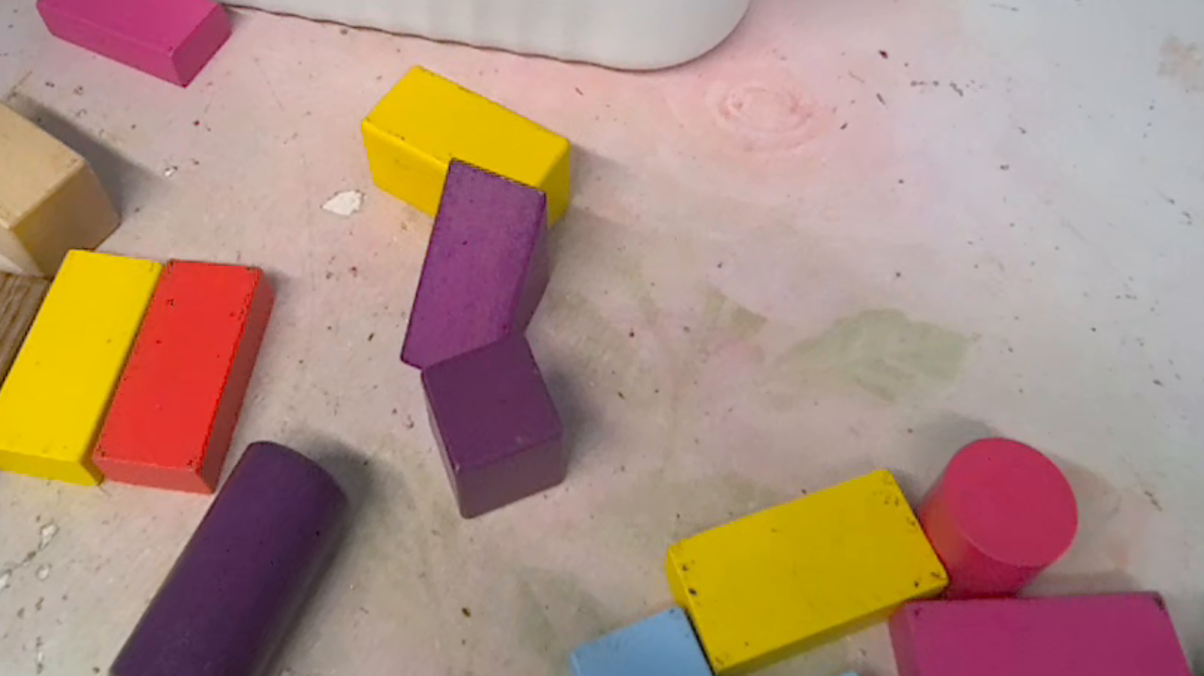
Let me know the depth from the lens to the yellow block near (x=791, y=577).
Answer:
Around 23.7 cm.
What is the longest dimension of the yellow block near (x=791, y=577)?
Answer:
Around 6.0 cm.
